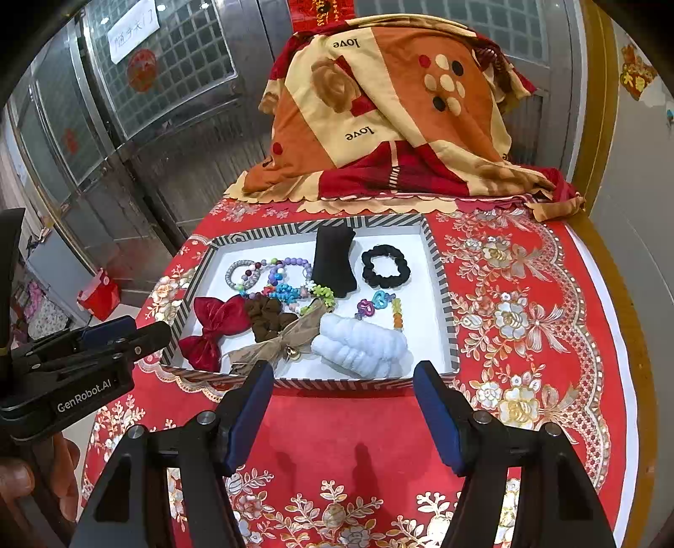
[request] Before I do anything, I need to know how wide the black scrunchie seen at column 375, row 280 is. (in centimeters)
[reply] About 5.4cm.
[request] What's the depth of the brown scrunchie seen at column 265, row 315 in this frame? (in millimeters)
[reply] Maybe 285mm.
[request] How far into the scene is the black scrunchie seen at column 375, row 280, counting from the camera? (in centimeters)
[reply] Somewhere near 30.6cm.
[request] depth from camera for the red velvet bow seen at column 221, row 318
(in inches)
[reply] Depth: 11.7in.
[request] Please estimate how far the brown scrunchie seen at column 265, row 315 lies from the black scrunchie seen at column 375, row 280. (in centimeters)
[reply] It's about 13.4cm.
